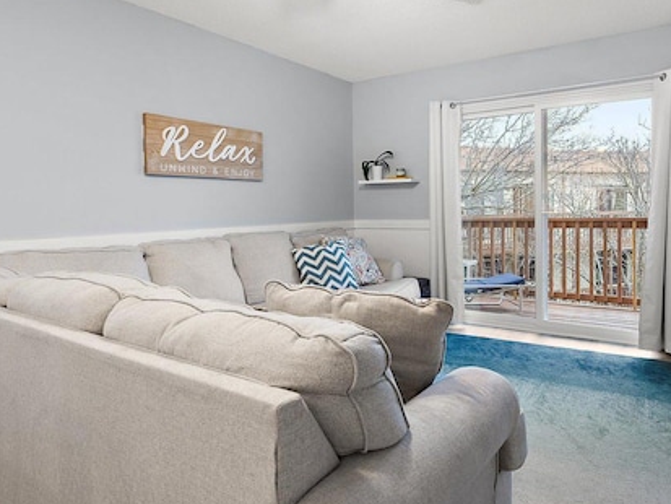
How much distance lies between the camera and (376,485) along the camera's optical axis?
894mm

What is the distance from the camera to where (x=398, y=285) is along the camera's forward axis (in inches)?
159

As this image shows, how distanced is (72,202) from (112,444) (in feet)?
7.10

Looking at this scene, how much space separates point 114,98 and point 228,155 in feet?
2.88

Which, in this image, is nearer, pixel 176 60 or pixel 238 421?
pixel 238 421

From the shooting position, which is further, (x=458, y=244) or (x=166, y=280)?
(x=458, y=244)

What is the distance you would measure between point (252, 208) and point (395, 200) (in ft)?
4.83

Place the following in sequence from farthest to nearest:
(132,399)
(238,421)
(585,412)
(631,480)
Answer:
(585,412)
(631,480)
(132,399)
(238,421)

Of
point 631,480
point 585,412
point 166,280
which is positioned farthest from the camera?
point 166,280

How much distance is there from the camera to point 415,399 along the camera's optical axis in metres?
1.24

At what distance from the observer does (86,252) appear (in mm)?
2790

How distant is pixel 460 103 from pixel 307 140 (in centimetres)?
137

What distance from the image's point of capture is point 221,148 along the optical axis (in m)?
3.72

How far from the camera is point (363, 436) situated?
3.11 ft

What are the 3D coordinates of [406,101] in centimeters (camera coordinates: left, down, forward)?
(-67, -139, 469)

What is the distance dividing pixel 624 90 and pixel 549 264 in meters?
1.68

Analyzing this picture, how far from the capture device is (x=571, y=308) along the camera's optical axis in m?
4.84

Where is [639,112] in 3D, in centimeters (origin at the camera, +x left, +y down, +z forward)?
(-228, -104, 369)

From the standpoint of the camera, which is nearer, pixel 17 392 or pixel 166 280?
pixel 17 392

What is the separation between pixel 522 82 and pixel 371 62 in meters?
1.26

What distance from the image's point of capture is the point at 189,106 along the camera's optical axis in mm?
3514

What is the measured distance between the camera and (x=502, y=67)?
4.14 m

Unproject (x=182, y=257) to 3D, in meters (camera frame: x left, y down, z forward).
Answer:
(0.91, 0.03, 3.17)
